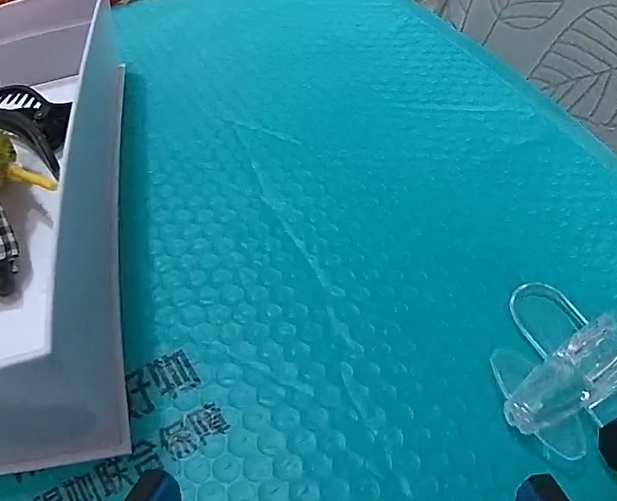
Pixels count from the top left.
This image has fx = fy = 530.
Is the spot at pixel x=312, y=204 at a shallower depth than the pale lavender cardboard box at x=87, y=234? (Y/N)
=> N.
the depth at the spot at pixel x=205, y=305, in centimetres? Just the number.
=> 17.7
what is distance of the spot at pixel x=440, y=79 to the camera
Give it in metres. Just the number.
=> 0.268
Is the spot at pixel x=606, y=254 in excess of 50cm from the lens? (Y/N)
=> N.
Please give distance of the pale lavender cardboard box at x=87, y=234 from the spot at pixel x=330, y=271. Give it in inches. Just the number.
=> 3.3
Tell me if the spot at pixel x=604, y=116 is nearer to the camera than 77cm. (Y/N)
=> Y.
